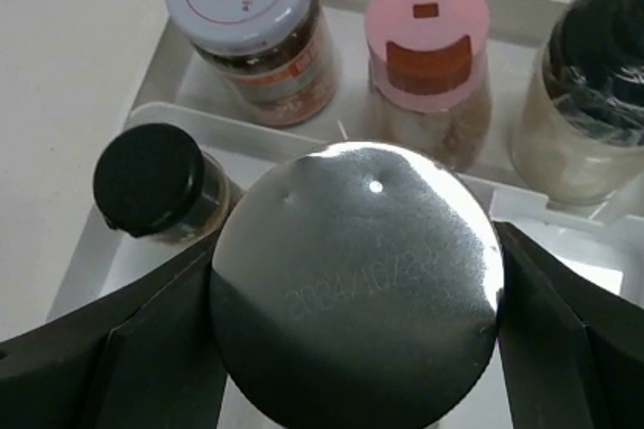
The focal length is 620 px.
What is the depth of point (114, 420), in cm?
8.0
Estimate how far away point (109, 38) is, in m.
0.363
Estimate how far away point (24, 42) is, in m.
0.366
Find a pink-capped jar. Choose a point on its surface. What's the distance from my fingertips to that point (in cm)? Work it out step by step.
Where the fingertips would meet: at (365, 239), depth ~ 14.9 cm
Pink-capped jar: at (426, 14), depth ~ 22.8 cm
Ahead = object depth - fingertip depth = 22.8 - 14.9 = 7.9 cm
Right of the fingertips ~ 2.0 cm
Down from the fingertips ~ -7.3 cm
Distance = sqrt(ahead**2 + right**2 + down**2) = sqrt(7.9**2 + 2.0**2 + (-7.3)**2) = 10.9 cm
